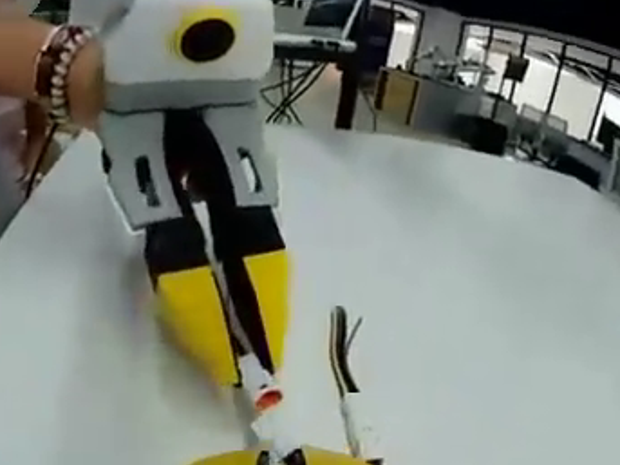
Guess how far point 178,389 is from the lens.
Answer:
The depth at point 178,389 is 15.3 centimetres.
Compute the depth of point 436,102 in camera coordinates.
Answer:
Judging by eye, point 436,102 is 482.9 centimetres from the camera.
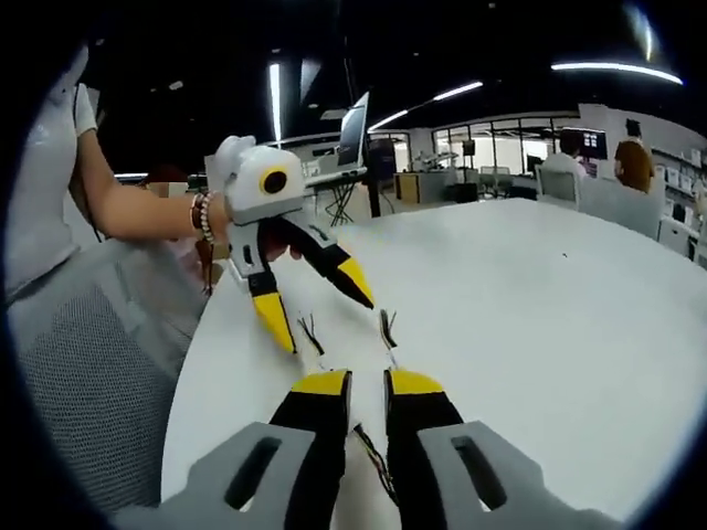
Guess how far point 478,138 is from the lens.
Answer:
The depth at point 478,138 is 482.7 centimetres.
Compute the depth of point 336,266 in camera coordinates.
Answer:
Judging by eye, point 336,266 is 20.9 centimetres from the camera.
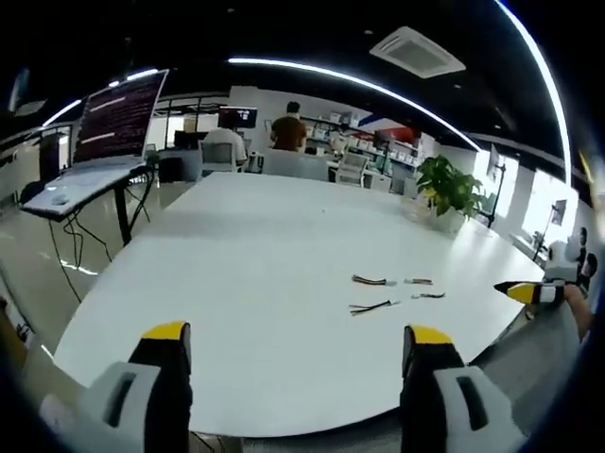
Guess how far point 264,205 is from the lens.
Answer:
The depth at point 264,205 is 64.1 centimetres.
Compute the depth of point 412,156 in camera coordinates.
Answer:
Judging by eye, point 412,156 is 533.1 centimetres from the camera.
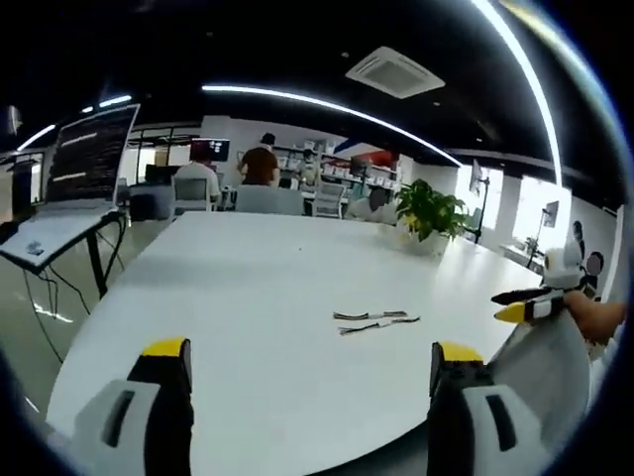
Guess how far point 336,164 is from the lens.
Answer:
The depth at point 336,164 is 569.7 centimetres.
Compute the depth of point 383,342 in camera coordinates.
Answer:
Judging by eye, point 383,342 is 30.6 centimetres from the camera.
